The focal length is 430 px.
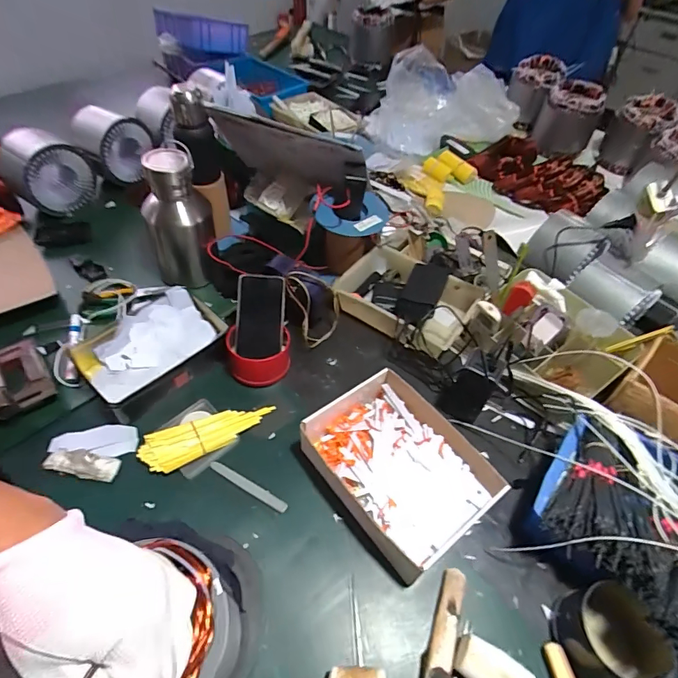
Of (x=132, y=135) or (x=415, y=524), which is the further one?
(x=132, y=135)

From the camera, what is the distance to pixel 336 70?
1.438 meters

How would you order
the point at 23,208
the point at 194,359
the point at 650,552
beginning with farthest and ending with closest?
the point at 23,208, the point at 194,359, the point at 650,552

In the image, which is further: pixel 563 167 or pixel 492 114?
pixel 492 114

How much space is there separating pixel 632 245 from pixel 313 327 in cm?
59.1

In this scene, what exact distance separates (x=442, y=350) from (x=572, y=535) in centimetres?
33.2

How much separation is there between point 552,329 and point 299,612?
56.0cm

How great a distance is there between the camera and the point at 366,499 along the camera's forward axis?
0.589m

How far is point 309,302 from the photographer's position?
74.9cm

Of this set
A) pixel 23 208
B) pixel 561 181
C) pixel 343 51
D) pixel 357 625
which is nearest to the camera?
pixel 357 625

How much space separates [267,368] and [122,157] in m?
0.709

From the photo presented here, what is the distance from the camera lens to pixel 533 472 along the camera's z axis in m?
0.657

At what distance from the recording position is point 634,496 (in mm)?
534

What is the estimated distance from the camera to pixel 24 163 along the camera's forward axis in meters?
0.887

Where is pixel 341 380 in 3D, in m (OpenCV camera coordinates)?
(0.005, 0.073, 0.750)

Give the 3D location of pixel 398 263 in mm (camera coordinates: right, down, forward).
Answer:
(124, -159, 893)

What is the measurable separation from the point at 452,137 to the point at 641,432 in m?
0.954

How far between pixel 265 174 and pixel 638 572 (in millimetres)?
955

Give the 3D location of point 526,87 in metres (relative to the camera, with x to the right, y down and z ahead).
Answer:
(0.579, -0.777, 1.316)

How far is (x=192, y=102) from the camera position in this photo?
74.7 centimetres

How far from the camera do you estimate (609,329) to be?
637 mm

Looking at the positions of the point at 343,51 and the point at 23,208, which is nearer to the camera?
the point at 23,208

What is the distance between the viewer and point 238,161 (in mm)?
973
